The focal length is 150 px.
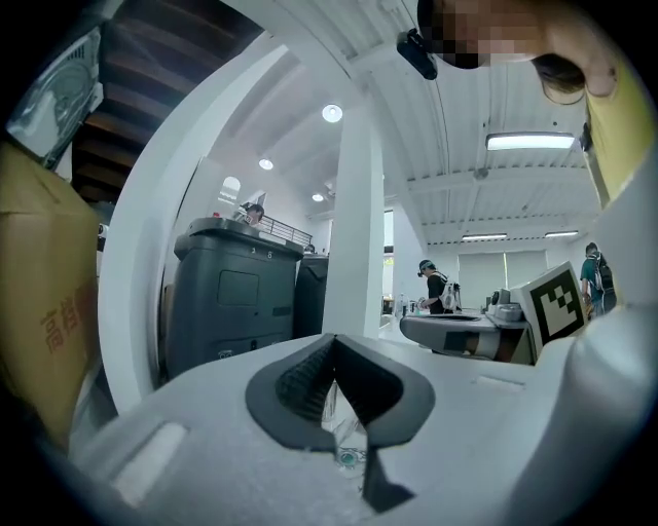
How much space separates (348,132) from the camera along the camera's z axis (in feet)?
3.172

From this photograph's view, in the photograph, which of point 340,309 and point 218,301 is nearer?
point 218,301

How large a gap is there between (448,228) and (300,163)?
5.268 metres

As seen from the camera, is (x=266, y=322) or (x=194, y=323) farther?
(x=266, y=322)

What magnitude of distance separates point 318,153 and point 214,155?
362.4 centimetres

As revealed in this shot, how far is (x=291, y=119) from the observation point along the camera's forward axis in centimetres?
341.0

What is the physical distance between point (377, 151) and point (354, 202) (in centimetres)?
49.1

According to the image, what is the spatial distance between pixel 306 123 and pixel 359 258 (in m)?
4.818

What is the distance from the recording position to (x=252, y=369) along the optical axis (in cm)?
6.2

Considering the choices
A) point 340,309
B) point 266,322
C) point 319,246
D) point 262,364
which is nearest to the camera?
point 262,364

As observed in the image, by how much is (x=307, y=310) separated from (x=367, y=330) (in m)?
0.464

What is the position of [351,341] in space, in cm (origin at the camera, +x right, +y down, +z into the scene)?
(1.4, 5.3, 9.5)

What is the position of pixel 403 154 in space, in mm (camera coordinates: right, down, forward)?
(981, -1426, 1731)

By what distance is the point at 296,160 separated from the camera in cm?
499.6

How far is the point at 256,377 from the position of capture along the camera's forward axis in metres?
0.056

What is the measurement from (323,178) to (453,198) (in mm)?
4866

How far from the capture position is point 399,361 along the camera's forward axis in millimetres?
68

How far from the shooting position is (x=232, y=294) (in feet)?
1.652

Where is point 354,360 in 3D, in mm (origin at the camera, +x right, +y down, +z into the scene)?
(14, 60, 83)

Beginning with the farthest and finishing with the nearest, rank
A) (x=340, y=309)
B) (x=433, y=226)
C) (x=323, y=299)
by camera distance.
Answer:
(x=433, y=226), (x=323, y=299), (x=340, y=309)

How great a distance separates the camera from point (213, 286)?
453mm

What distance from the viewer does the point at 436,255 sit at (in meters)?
4.820
